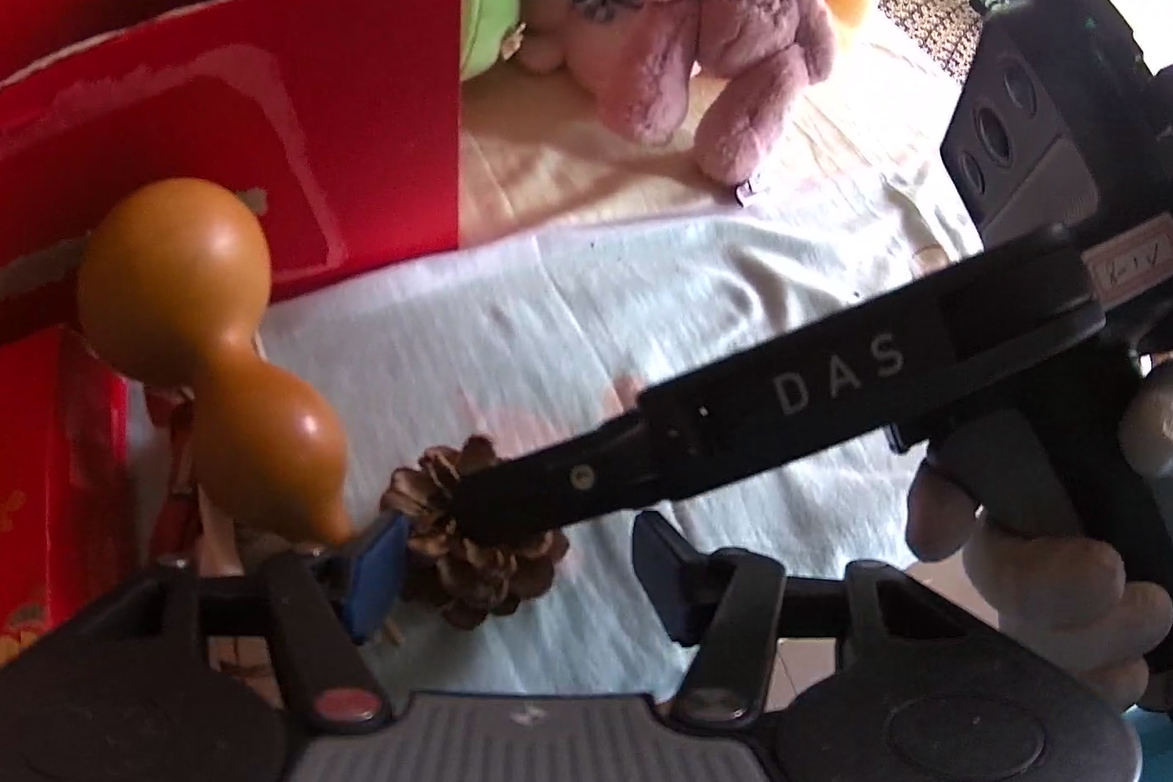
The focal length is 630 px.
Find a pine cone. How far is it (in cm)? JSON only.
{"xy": [464, 580], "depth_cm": 15.7}
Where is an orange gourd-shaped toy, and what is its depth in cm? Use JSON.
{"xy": [176, 266], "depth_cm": 13.1}
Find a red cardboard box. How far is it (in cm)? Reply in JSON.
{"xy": [88, 62], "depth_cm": 11.0}
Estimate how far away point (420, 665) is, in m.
0.168
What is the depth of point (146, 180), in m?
0.150
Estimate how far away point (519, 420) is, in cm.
20.8
